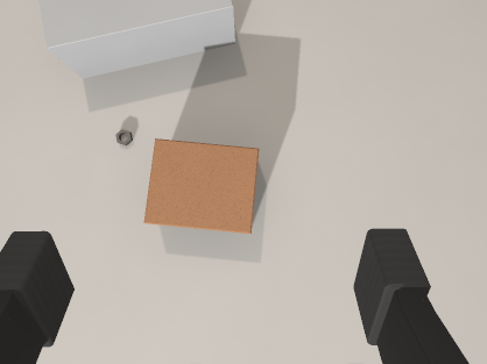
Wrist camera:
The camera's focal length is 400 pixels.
how far between the box at (202, 186) and the block at (138, 12) -> 10.9 centimeters
Estimate the camera's range to the box at (202, 186). -> 23.3 centimeters
For this photo, is the nut at (119, 137) or the block at (138, 12) closer to the camera? -> the block
From this vantage point, how far off is the spot at pixel (305, 258)? -> 27.0 centimeters
How far back from the lens is the spot at pixel (307, 358)? -> 26.5 centimeters
Estimate the camera's range to the spot at pixel (101, 105). -> 27.8 centimeters
